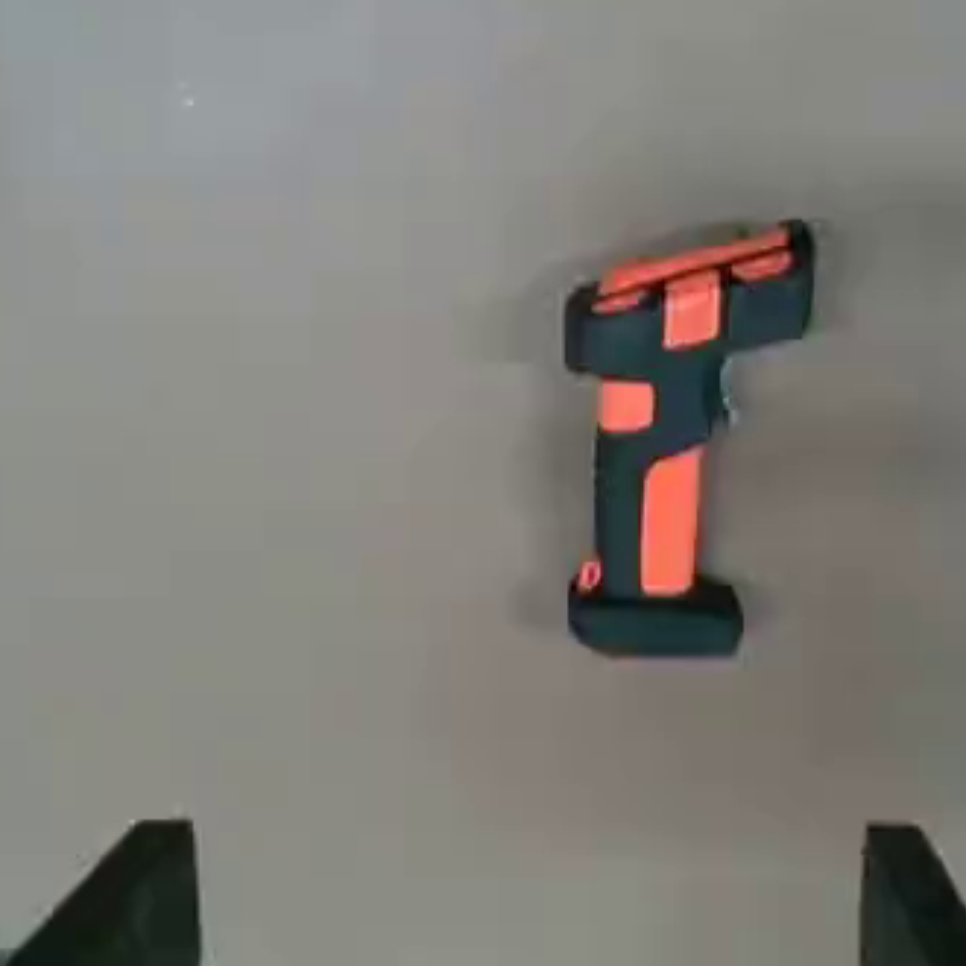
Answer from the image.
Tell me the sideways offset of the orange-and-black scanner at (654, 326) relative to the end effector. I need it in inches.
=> Right 1.0 inches.
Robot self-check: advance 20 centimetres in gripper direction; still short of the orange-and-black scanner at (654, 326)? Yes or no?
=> Yes.
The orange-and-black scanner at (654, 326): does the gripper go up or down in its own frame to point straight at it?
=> Up.
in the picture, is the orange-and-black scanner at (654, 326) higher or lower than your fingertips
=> Higher.
